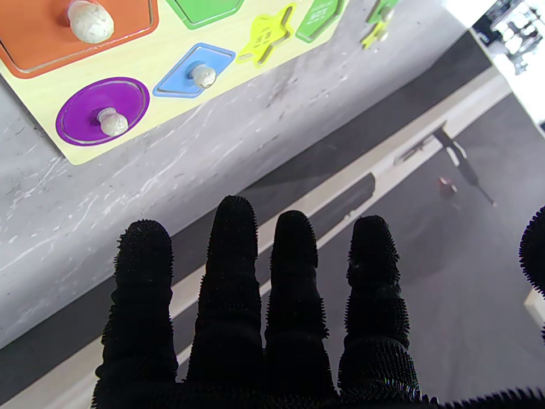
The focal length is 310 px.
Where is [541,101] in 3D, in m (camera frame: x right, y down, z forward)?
(2.948, -1.129, 3.203)

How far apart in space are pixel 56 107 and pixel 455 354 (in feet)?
2.459

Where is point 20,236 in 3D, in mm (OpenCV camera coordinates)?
(-172, 22, 221)

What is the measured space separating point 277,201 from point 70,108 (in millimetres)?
443

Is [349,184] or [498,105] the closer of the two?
[349,184]

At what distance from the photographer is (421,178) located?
71.3 centimetres

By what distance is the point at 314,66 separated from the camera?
0.314 meters

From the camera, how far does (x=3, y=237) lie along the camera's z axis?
8.21 inches

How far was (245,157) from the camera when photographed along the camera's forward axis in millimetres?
422

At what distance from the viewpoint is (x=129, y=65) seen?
15.2 cm

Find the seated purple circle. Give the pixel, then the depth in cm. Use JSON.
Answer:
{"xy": [101, 110], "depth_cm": 16.4}

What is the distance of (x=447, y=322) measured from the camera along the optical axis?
62.6 centimetres

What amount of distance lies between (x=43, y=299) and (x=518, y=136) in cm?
115.8

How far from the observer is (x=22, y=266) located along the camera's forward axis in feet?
0.849

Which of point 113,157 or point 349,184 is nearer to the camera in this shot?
point 113,157

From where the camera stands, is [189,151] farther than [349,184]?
No

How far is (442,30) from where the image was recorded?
576 millimetres

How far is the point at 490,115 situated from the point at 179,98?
98.3cm
